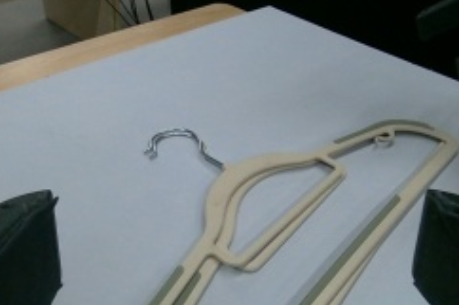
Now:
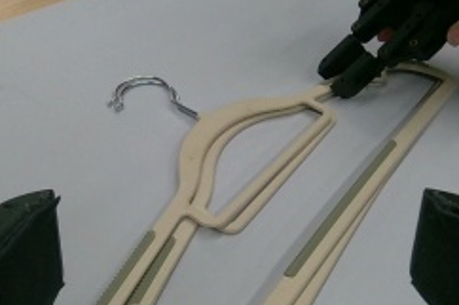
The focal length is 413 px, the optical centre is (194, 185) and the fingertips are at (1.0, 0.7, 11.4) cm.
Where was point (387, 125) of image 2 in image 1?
[393, 182]
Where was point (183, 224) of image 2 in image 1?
[207, 262]
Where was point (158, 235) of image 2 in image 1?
[186, 270]
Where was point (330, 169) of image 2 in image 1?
[340, 219]
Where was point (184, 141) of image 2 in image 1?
[211, 188]
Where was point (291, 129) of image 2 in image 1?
[306, 181]
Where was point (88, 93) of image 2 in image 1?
[126, 142]
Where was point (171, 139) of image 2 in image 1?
[199, 186]
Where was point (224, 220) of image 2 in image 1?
[244, 260]
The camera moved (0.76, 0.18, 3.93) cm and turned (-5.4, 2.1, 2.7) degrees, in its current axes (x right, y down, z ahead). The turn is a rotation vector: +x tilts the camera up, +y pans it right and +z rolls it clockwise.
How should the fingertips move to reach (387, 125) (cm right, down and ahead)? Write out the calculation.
Same point in image 1: (393, 182)
Lens distortion: small
Without the rotation = (393, 182) rotated by (5.4, -2.1, -2.7) degrees = (375, 134)
Shift in x = 375 - 387 = -12 px
Pixels from centre = 375 - 194 = 181 px
Depth = (focal length * move right - pixels from centre * move ahead) / shift = (413 * 0.76 - 181 * 3.93) / (-12) = (313.88 - 711.33) / (-12) = -397.45 / (-12) = 33.1 cm
Right of the camera = (x - centre x) * depth / focal length = (387 - 194) * 33.1 / 413 = 15.5 cm
Down from the camera = (y - centre y) * depth / focal length = (125 - 185) * 33.1 / 413 = -4.8 cm
Offset = (right, down, depth) - fingertips = (15.5, -4.8, 33.1) - (1.0, 0.7, 11.4) = (14.5, -5.5, 21.7) cm
Between the fingers? no
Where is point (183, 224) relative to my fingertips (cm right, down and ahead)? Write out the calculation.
Same point in image 1: (207, 262)
Lens distortion: small, but the shift is too small to rely on once the turn is undone
Estimated depth ≈ 24.8 cm
Right of the camera = (x - centre x) * depth / focal length = (183 - 194) * 24.8 / 413 = -0.7 cm
Down from the camera = (y - centre y) * depth / focal length = (224 - 185) * 24.8 / 413 = 2.3 cm
Offset = (right, down, depth) - fingertips = (-0.7, 2.3, 24.8) - (1.0, 0.7, 11.4) = (-1.7, 1.6, 13.4) cm
Between the fingers? no
